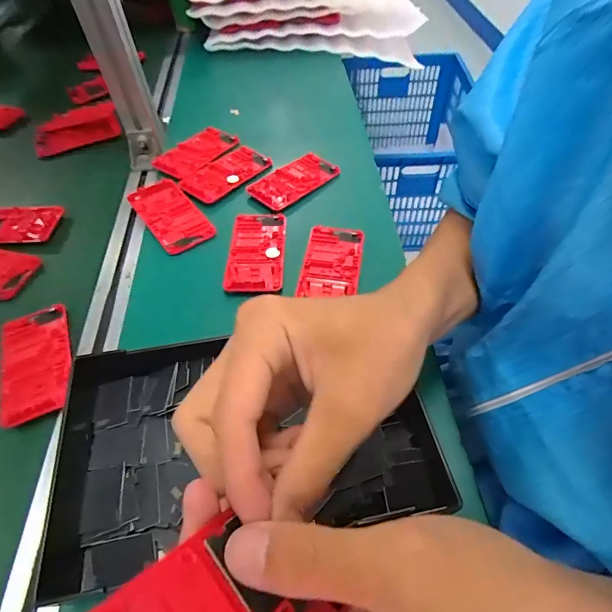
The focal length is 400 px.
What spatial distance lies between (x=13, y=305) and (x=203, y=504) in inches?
16.08

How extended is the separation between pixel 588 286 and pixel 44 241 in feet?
1.75

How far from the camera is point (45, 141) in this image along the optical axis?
23.41 inches

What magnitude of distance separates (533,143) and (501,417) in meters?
0.18

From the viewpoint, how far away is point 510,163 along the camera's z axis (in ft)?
0.76

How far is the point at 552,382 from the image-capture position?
0.25m

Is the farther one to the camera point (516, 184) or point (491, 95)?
point (491, 95)

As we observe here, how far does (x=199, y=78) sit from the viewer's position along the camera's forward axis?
2.468ft

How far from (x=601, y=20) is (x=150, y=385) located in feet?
1.18

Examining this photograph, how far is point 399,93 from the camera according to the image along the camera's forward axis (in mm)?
1652

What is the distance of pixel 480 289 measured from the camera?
0.29 metres

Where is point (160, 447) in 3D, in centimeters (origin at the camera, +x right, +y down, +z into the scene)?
(-11.0, 10.7, 30.3)

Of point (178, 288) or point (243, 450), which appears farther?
point (178, 288)

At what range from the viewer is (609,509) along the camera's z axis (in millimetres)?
228

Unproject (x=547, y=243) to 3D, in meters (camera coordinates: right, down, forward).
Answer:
(0.153, -0.039, 0.253)

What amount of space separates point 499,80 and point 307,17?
651mm

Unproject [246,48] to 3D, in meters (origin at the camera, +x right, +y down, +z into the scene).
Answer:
(-0.114, -0.493, 0.764)

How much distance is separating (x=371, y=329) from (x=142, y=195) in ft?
1.40

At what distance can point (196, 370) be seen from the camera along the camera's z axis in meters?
0.33

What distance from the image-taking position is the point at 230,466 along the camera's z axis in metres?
0.16

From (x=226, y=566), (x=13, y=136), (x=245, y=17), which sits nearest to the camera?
(x=226, y=566)

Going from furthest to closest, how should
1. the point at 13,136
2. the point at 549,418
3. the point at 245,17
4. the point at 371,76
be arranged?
the point at 371,76, the point at 245,17, the point at 13,136, the point at 549,418

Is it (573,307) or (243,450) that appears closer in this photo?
(243,450)
